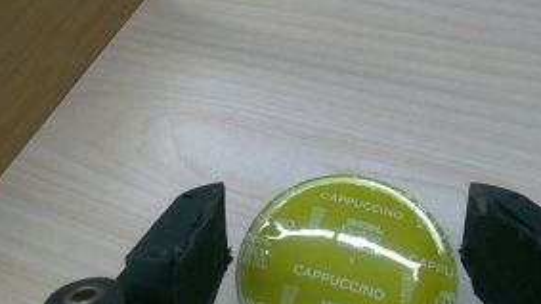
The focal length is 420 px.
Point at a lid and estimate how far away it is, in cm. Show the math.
Location: (346, 264)
Endpoints: (238, 281), (455, 281)
Size in the image = 455 - 238 = 217 px
True size: about 4.4 cm
Distance from the camera = focal length * true size / size in the image = 420 * 4.4 / 217 = 8.5 cm
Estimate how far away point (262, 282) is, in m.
0.083
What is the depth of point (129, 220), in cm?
15.0
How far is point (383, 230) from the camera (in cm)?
8.7
